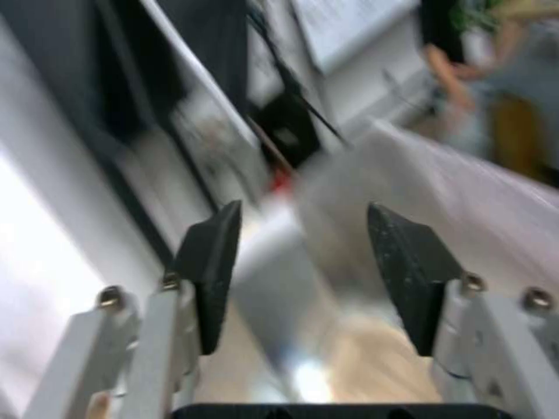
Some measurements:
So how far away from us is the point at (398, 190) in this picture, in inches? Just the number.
10.5
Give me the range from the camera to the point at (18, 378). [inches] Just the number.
31.5
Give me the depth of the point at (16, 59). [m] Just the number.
0.725
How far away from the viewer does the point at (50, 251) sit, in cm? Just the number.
67.0
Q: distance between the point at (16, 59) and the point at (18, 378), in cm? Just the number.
65.8
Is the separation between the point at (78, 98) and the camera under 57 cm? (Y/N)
N
